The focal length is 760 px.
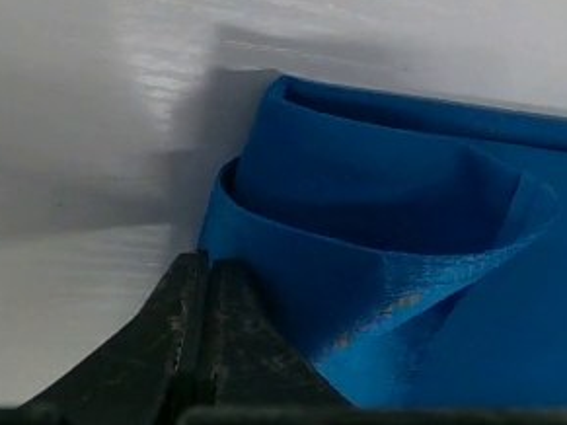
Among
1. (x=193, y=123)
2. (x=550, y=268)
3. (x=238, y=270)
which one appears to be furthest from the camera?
(x=550, y=268)

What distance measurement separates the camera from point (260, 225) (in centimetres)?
13.7

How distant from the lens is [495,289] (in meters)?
0.20

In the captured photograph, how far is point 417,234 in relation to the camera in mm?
160

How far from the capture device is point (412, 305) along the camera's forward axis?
0.474 feet

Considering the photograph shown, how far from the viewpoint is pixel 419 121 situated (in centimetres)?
16.8

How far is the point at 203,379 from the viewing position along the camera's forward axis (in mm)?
86

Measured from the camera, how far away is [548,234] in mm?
198

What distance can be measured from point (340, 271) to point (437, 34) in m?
0.06

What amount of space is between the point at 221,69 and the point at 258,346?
0.226 feet

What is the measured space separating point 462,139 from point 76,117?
0.09 metres

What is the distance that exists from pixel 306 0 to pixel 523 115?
0.06m

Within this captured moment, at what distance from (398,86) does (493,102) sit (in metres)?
0.03

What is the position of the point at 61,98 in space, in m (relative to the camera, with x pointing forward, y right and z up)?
(0.138, -0.041, 0.021)

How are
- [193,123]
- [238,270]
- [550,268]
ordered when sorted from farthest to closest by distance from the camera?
[550,268] > [193,123] > [238,270]

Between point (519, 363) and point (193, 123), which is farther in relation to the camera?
point (519, 363)

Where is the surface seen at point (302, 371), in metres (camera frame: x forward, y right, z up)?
(0.088, 0.002, -0.018)

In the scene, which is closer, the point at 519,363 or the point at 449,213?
the point at 449,213

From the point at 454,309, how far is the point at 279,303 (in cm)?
7.4

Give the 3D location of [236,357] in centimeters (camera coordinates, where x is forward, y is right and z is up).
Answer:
(9.2, -0.6, -1.7)

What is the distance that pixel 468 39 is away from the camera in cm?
16.6

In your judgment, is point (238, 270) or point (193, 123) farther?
point (193, 123)

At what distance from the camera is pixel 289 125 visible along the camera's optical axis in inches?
5.86
